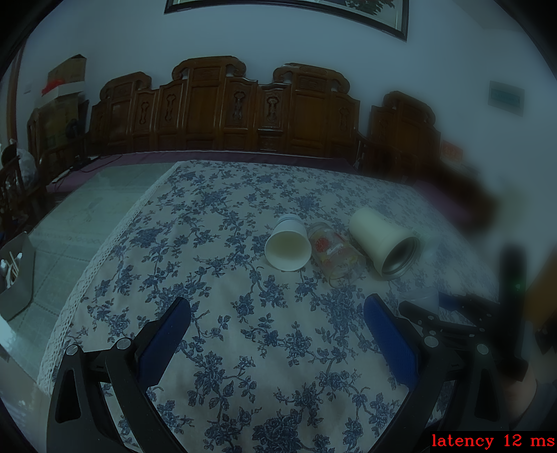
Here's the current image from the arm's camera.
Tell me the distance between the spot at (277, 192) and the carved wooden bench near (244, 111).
0.966m.
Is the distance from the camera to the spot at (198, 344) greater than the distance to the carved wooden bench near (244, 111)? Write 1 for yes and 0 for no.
0
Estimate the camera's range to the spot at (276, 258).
0.329m.
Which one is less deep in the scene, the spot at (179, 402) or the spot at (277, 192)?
The spot at (179, 402).
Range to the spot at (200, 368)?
0.193m.
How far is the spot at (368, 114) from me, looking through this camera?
1.264m.
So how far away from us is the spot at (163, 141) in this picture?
1.213m.
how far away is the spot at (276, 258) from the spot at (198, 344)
0.171m.
